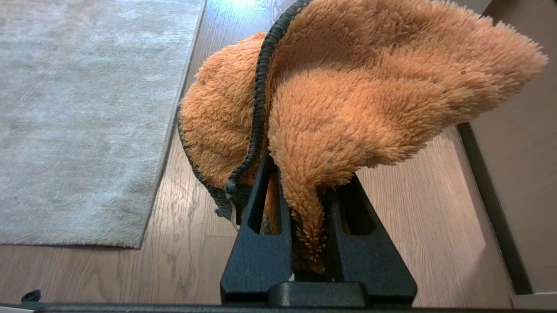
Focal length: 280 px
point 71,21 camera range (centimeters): 101.5
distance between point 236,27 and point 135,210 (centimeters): 75.7
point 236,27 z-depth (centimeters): 106.7
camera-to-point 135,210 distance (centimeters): 68.8
